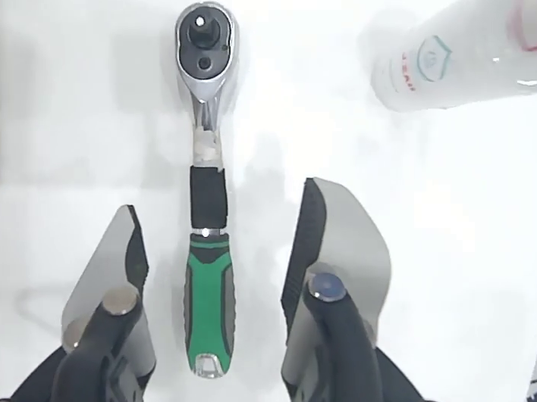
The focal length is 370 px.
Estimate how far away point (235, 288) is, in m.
0.223
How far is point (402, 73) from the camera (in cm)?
16.4
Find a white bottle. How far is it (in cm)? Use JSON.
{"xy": [532, 29], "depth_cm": 9.1}
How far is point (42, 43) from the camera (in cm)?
20.0
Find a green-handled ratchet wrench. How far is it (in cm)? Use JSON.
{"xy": [205, 26], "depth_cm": 17.9}
